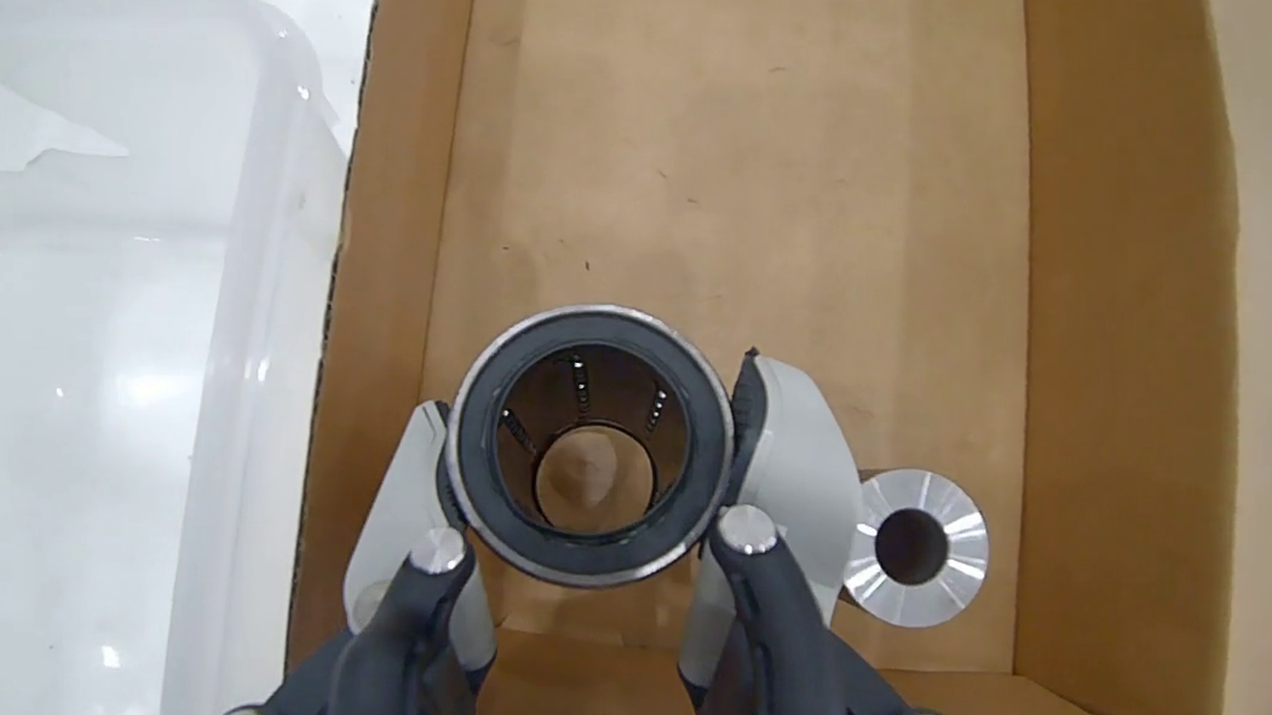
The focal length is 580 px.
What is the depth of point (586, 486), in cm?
18.7
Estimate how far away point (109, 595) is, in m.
0.18
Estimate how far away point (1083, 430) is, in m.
0.17
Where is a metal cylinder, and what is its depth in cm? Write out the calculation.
Location: (920, 540)
Opposite edges: (905, 625), (934, 473)
Size in pixels = √((934 − 905)² + (625 − 473)²) = 155 px
Real size ≈ 3.7 cm
Distance = focal length × real size ÷ size in pixels = 580 × 3.7 ÷ 155 = 13.8 cm
